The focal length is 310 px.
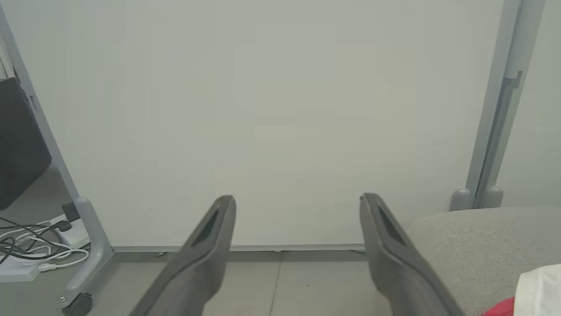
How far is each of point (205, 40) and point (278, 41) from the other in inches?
5.59

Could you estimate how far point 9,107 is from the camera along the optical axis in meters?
1.469

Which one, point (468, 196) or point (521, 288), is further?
point (468, 196)

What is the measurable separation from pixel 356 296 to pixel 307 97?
0.501 metres

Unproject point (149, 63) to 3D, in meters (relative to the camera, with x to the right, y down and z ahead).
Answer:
(-0.265, -0.190, 0.648)

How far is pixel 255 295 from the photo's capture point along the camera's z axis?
2.527 feet

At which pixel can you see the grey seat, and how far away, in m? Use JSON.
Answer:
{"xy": [489, 233], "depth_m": 0.382}

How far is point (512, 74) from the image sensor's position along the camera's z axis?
0.591 metres

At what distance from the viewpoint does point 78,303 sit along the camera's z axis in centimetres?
74.3

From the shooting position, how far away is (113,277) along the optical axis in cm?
87.8

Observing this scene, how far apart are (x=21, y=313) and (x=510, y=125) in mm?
1266

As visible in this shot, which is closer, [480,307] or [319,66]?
[480,307]

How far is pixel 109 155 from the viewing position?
0.750 meters

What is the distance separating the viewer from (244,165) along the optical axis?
0.730 meters

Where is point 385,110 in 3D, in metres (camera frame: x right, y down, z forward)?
(0.223, -0.099, 0.645)

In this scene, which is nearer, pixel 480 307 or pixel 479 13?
pixel 480 307

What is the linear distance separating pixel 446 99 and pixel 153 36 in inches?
23.66

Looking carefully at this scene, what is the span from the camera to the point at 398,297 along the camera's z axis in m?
0.072
